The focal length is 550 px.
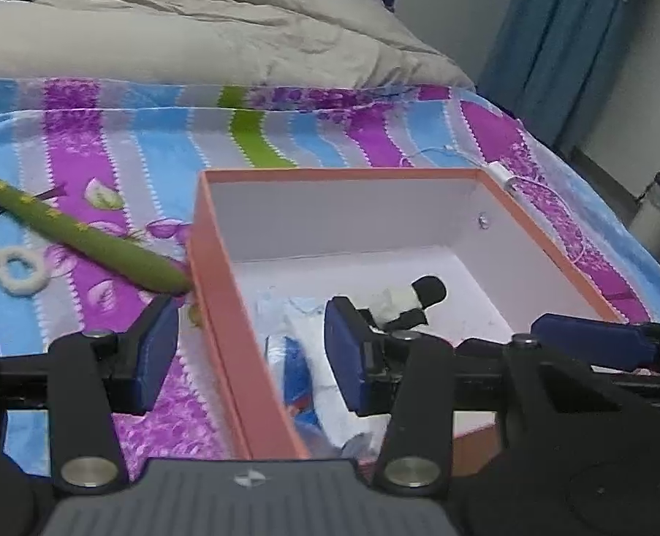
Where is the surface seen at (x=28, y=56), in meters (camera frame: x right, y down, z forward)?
(-0.403, -0.277, 0.617)

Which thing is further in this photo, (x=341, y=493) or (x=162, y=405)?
(x=162, y=405)

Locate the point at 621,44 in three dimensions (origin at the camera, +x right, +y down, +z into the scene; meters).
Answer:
(1.302, -0.895, 1.989)

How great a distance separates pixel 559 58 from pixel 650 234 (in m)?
0.854

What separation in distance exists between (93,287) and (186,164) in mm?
236

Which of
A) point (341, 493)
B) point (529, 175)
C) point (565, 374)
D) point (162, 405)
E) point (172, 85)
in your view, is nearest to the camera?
point (341, 493)

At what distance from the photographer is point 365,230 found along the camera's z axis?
0.616 metres

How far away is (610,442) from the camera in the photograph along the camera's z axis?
6.7cm

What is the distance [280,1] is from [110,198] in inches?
25.39

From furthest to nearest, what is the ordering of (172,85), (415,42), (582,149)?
(582,149) → (415,42) → (172,85)

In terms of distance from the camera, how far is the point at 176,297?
51.4cm

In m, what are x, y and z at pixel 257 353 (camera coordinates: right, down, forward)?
(-0.045, 0.055, 0.346)

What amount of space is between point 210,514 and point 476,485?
1.21 inches

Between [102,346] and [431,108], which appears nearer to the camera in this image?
[102,346]

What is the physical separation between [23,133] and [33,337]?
0.312 metres

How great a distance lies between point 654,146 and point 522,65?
2.433 ft

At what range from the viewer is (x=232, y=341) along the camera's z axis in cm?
40.7

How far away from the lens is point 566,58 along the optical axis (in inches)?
83.38

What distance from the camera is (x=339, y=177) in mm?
550

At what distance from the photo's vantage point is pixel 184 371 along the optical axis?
451 millimetres

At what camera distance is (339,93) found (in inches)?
34.29

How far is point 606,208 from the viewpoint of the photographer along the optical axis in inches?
30.94

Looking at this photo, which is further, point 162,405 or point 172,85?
point 172,85
